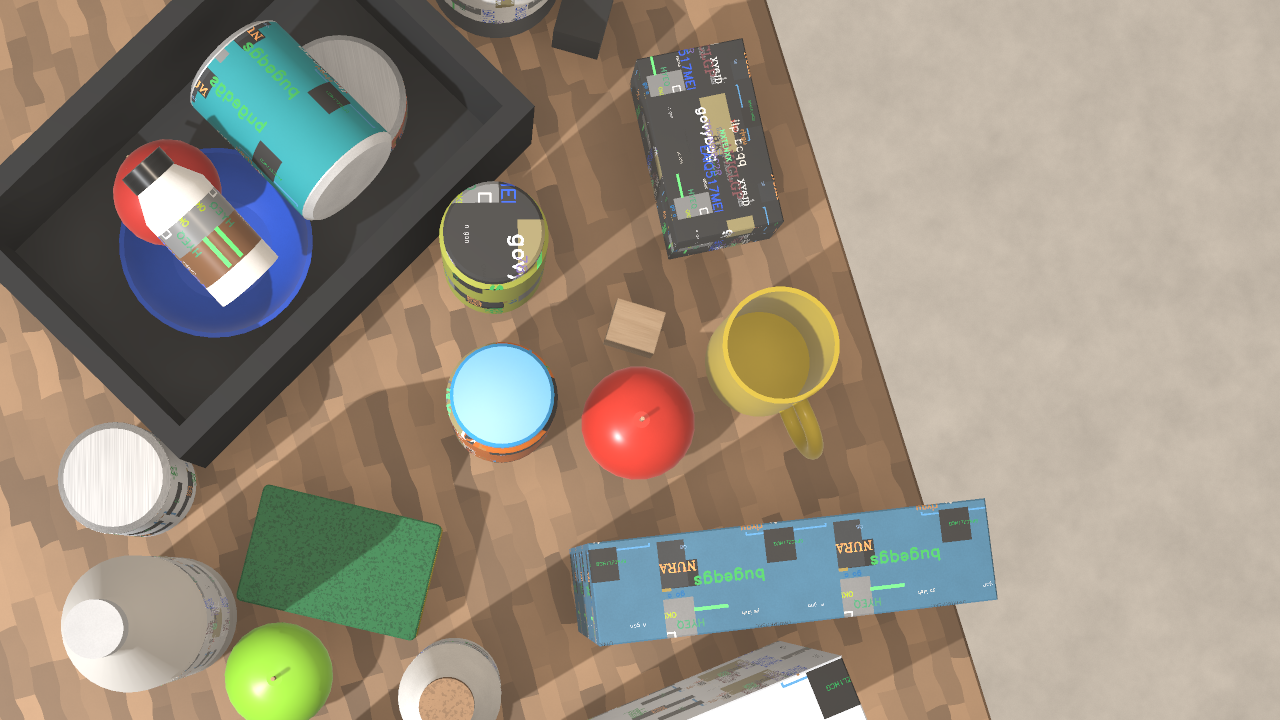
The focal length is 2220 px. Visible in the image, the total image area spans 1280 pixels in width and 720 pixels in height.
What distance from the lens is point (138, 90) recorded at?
137.7 cm

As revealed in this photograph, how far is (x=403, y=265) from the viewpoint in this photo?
1433 mm

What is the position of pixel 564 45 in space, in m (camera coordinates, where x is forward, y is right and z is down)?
(1.460, -0.050, -0.207)

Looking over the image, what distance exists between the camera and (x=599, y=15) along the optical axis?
143.1 centimetres

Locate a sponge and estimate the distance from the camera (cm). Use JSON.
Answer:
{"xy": [339, 562], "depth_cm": 139.3}

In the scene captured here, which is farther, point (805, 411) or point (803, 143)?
point (803, 143)

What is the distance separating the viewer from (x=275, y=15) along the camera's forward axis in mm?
1461

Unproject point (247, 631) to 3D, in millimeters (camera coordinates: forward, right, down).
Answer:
(1425, -252, 174)

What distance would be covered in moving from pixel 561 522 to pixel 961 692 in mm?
284

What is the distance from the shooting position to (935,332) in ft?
7.895

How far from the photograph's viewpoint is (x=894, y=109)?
2.427 m

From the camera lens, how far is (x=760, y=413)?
143.3cm

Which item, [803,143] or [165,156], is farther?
[803,143]

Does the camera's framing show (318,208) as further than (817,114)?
No

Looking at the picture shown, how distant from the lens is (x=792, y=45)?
7.959 feet

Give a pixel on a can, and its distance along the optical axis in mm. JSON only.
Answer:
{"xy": [290, 119], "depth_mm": 1342}

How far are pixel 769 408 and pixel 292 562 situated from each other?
0.314 meters

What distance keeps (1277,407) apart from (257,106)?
1.437m

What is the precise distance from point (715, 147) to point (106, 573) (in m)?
0.460
